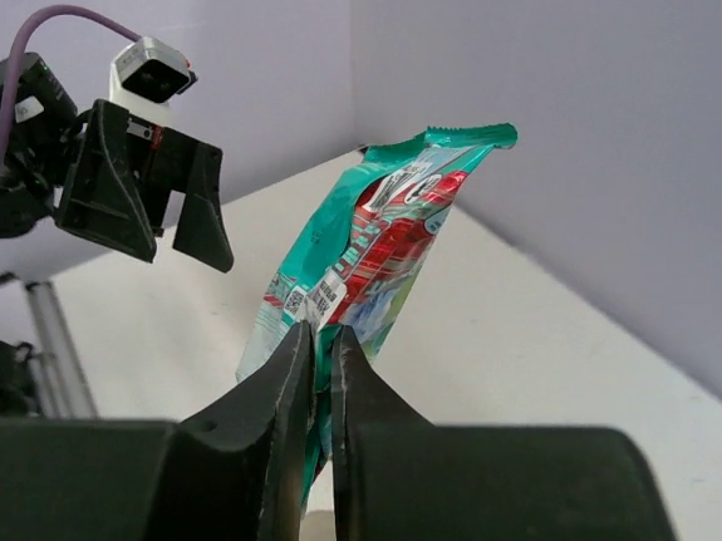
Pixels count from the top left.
Operator: Which is farther from the spot the photo was taken from, pixel (122,473) or pixel (497,222)?
Robot: pixel (497,222)
Operator: Compute the norm of the vector from pixel (470,234) to pixel (293,433). (in centimetres)
Robot: 85.4 cm
Operator: What's the depth to pixel (293,433), in centimetres?
Robot: 8.1 cm
Operator: What's the straight distance from pixel (119,80) over to pixel (497,222), in centimetres?
Robot: 67.8 cm
Operator: Determine the distance from pixel (687,524) to pixel (122,473). (in centimetres)
Robot: 70.1 cm
Operator: Which has more distance from the camera: pixel (470,234) or pixel (97,57)?
Robot: pixel (470,234)
Operator: Estimate the distance from the camera to pixel (687,524). (in centimetres)
Robot: 55.2 cm
